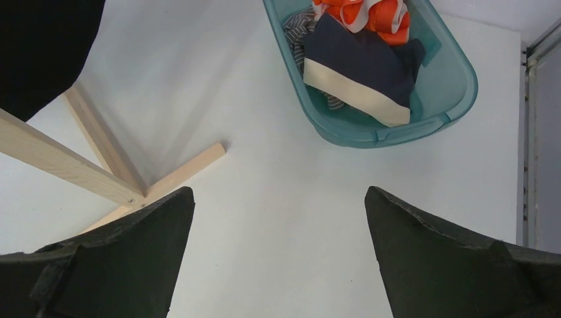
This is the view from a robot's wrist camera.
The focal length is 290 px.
Would a gripper nudging the teal basket @ (x=463, y=86) straight to the image's closest side edge push it left or right? right
If this photo were cut into a left photo and a right photo, which one, right or left, would the teal basket @ (x=463, y=86) mostly fit into? right
